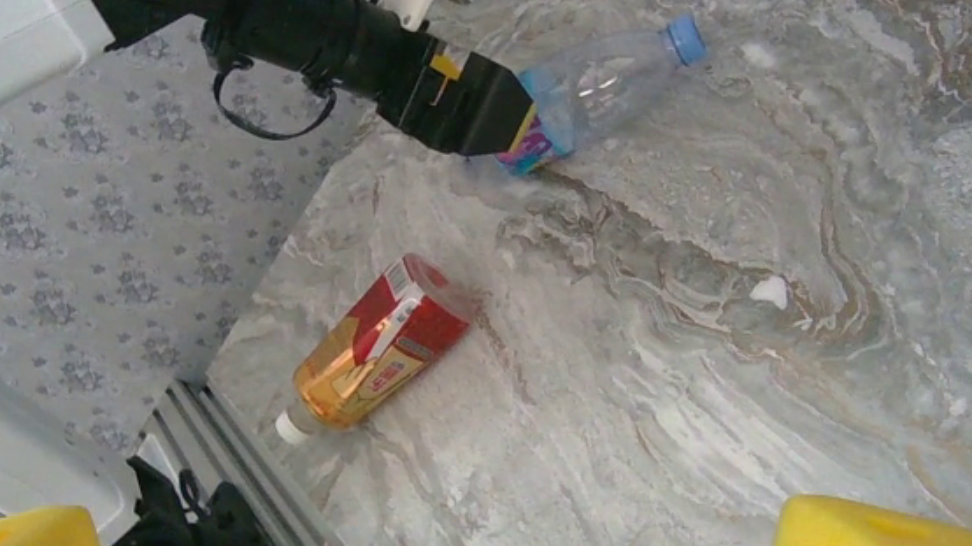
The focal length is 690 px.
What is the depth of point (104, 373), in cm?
76.5
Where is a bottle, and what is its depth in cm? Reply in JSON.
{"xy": [411, 316], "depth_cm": 49.0}
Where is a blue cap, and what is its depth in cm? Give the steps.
Location: (683, 32)
Opposite edges: (677, 19), (698, 60)
Size in the image = √((698 - 677)² + (60 - 19)²) = 46 px
True size ≈ 3.1 cm
Distance from the camera = focal length · true size / size in the image = 690 · 3.1 / 46 = 46.5 cm
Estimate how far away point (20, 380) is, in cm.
71.6
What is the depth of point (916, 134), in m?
0.371
